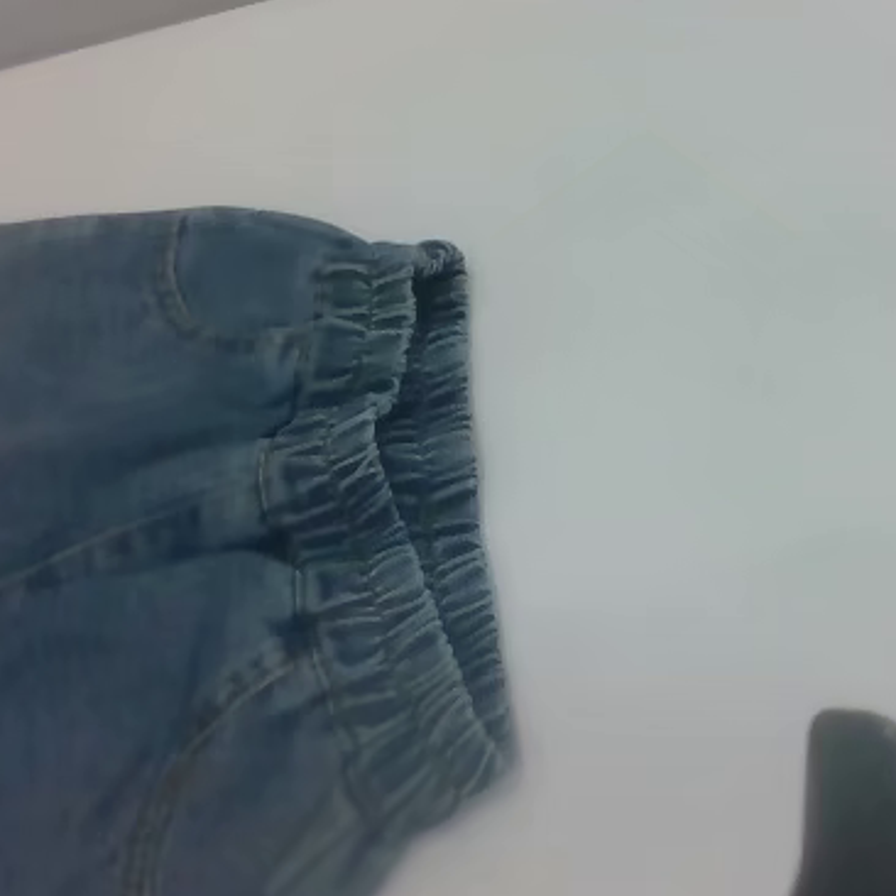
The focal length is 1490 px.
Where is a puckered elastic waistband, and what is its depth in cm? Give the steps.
Pixel: (370, 473)
Opposite edges: (293, 544), (478, 525)
Span in pixels = sqrt((478 - 293)**2 + (544 - 525)**2) = 186 px
Actual span ~ 6.4 cm
Depth = focal length * actual span / span in pixels = 1490 * 6.4 / 186 = 51.3 cm
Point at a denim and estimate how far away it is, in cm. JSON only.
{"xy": [182, 635], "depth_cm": 49.2}
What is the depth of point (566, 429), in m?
0.516
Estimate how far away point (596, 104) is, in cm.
60.5
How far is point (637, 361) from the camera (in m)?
0.528
